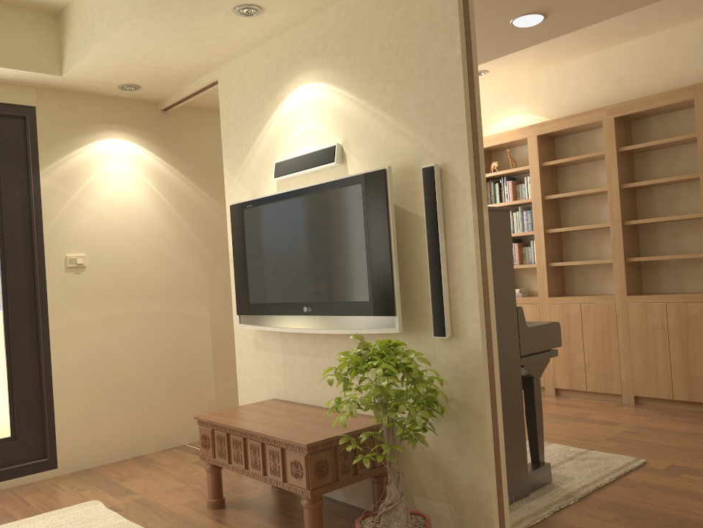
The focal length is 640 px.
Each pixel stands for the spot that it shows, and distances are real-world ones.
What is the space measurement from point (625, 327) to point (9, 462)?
463 cm

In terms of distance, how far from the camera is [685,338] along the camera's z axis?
4.91m

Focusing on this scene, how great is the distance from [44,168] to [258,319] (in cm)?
188

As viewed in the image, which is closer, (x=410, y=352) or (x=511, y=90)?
(x=410, y=352)

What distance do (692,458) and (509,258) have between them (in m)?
1.73

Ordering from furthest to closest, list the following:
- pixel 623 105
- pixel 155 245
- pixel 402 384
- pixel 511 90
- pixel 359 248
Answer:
pixel 511 90, pixel 623 105, pixel 155 245, pixel 359 248, pixel 402 384

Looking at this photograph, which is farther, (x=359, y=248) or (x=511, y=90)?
(x=511, y=90)

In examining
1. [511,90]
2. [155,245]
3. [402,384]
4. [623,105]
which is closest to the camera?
[402,384]

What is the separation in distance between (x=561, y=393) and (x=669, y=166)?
83.7 inches

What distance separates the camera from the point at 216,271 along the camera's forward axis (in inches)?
202

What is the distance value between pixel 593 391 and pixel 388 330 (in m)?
3.24

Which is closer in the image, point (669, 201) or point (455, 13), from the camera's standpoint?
point (455, 13)

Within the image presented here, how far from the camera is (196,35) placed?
11.8 feet

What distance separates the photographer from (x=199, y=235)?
5.05 m

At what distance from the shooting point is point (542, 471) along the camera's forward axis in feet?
11.2

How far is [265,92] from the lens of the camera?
3.81 meters

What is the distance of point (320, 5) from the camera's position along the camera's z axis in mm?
3321

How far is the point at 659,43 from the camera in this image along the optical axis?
17.3 ft

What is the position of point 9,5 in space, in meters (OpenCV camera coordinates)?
(-2.10, -1.59, 3.94)

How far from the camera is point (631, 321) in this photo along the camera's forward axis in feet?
17.1

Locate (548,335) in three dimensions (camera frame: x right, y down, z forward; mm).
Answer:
(1063, 385, 3489)

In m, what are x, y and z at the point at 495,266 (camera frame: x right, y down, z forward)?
(0.71, 0.01, 3.21)

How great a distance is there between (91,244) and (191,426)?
61.6 inches
